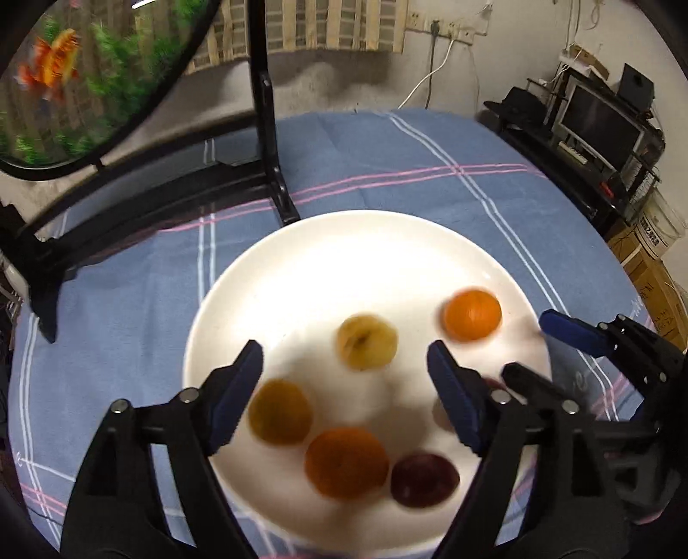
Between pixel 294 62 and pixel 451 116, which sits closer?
pixel 451 116

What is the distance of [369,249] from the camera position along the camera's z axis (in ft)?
0.720

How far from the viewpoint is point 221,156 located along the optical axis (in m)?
0.327

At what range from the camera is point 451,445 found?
139 millimetres

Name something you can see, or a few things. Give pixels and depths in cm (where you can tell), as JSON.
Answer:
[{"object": "monitor", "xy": [597, 120]}, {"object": "dark red plum", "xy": [424, 479], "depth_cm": 10.0}, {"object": "orange", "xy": [471, 314], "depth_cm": 16.5}, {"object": "white plate", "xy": [326, 254], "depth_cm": 21.5}, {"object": "yellow fruit", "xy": [366, 347], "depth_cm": 15.1}]

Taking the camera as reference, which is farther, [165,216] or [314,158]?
[314,158]

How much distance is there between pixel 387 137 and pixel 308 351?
313 mm

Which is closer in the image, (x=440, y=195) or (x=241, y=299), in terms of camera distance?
(x=241, y=299)

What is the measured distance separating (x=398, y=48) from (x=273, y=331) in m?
0.828

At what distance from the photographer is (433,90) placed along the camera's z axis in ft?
2.703

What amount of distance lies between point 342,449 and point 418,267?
15.3 cm

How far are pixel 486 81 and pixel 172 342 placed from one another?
1354mm

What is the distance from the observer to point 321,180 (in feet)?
0.928

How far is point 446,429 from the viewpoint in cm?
14.7

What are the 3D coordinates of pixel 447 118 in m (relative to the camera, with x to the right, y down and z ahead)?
(0.199, -0.296, 0.415)

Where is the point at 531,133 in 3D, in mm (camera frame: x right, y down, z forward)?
(711, -529, 708)

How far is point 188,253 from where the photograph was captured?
0.231 m

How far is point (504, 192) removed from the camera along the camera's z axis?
28.7 cm
